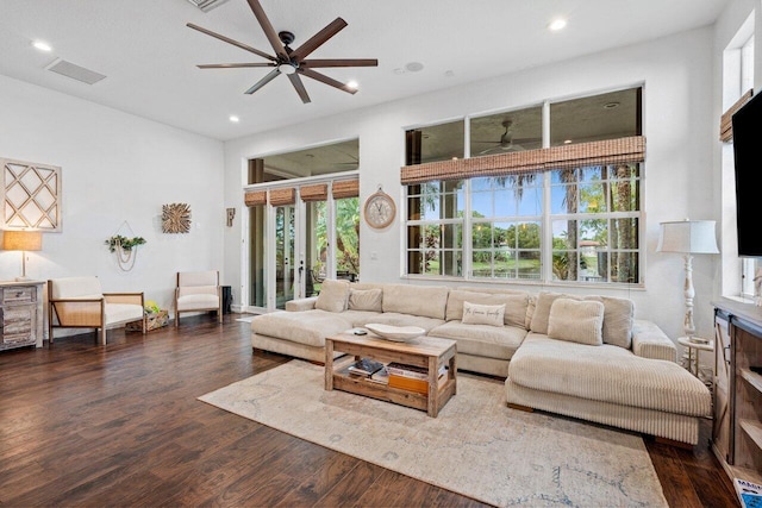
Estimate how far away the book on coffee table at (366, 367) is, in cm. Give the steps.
Endpoints: (350, 365), (382, 369)
Actual size ≈ 29.2 cm
Size in pixels = sqrt((382 - 350)^2 + (369 - 365)^2) = 32 px
Focal length ≈ 360 px
Distance from the camera = focal length * actual size / size in pixels = 360 * 29.2 / 32 = 328.5 cm
